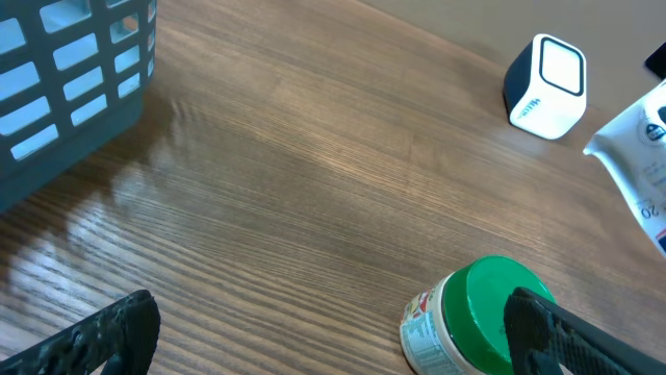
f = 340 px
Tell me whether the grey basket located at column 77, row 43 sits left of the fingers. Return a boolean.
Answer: True
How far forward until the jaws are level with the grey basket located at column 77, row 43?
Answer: 0.119 metres
